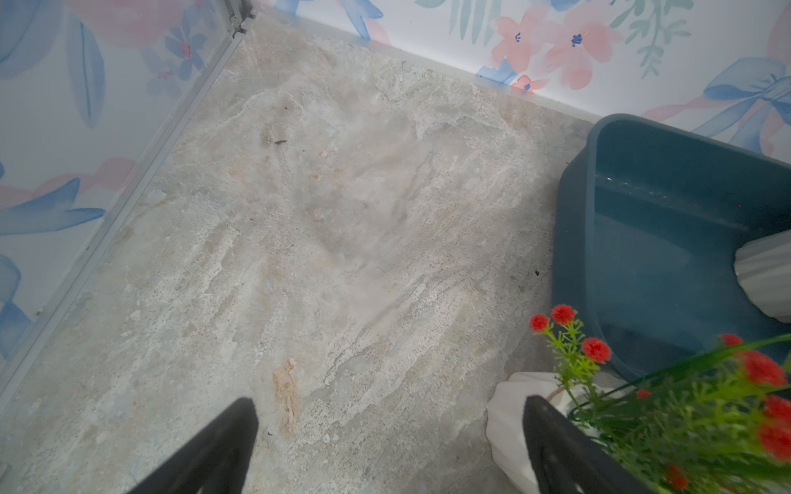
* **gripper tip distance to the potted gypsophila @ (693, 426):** 12.4 centimeters
